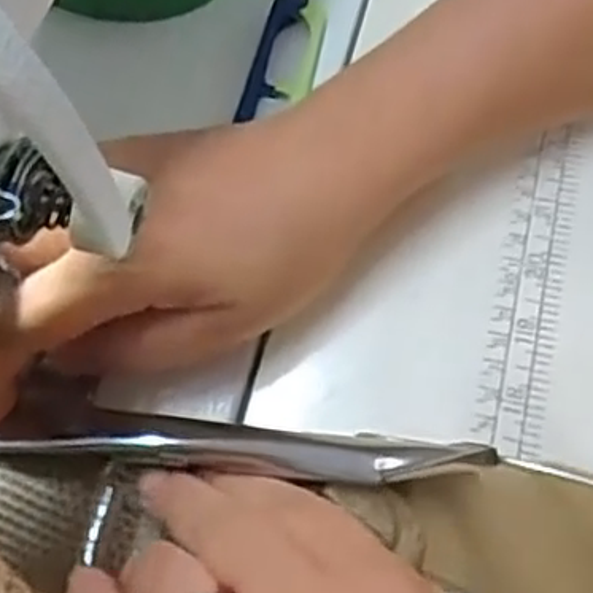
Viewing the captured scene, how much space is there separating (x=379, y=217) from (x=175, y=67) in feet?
0.46

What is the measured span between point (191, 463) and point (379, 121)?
0.12 metres

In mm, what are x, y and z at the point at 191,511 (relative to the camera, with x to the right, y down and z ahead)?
(-28, 57, 278)

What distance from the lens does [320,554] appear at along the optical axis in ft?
0.82

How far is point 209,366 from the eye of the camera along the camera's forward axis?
1.072ft

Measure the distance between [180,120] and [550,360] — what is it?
193 millimetres

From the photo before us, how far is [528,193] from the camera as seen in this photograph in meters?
0.36

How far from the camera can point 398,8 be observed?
0.41 meters

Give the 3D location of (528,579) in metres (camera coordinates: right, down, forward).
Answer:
(0.070, 0.084, 0.300)

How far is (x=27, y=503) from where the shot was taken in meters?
0.32

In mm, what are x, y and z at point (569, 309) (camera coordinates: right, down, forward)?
(97, 4, 344)

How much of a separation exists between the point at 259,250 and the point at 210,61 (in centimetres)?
15.0

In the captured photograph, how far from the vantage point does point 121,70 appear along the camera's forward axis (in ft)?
1.35

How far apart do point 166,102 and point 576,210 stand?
0.592 ft

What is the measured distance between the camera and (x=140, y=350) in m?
0.32

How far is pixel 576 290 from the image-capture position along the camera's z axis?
347 millimetres

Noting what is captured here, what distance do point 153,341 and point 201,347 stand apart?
15 millimetres

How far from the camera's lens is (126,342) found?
12.36 inches
